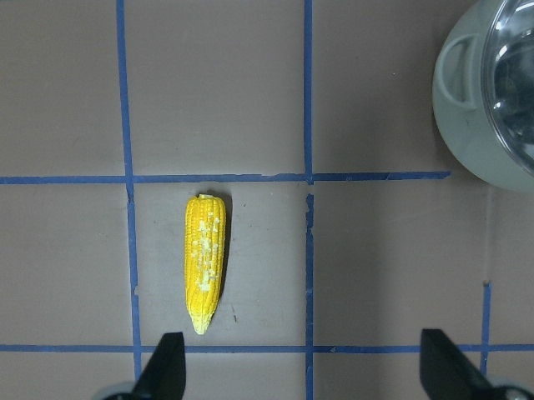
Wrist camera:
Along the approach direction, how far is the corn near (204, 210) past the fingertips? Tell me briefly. I'd say 322 millimetres.
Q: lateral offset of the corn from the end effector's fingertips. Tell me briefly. 93 millimetres left, roughly.
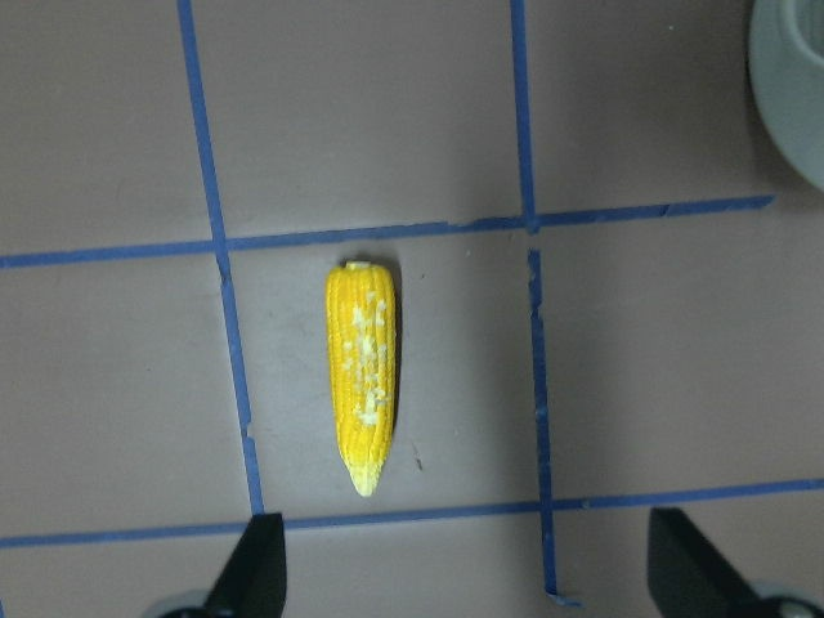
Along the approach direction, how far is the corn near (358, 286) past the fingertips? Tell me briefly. I'd say 273 millimetres.
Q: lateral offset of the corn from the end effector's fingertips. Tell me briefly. 53 millimetres left, roughly.
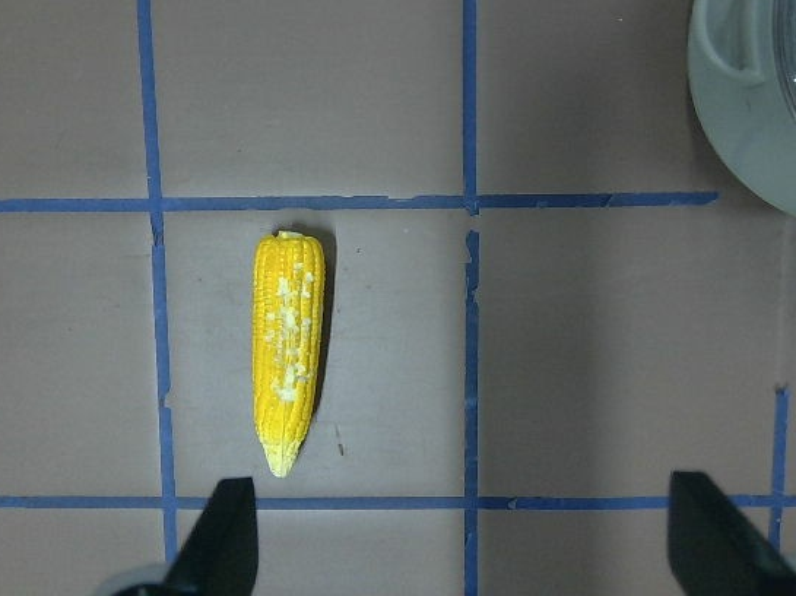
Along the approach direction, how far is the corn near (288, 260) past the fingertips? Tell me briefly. I'd say 321 millimetres.
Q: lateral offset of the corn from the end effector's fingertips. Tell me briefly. 95 millimetres left, roughly.
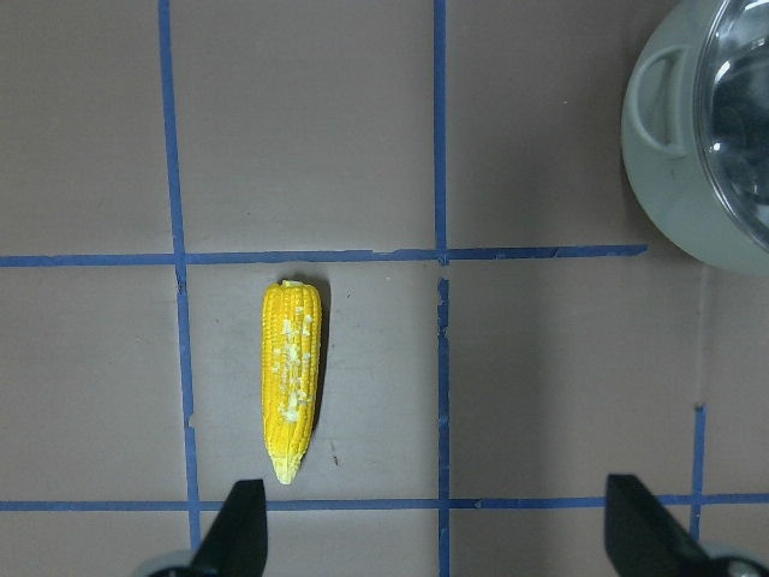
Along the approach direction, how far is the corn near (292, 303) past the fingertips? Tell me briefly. I'd say 315 millimetres.
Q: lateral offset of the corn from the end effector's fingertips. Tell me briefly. 94 millimetres left, roughly.
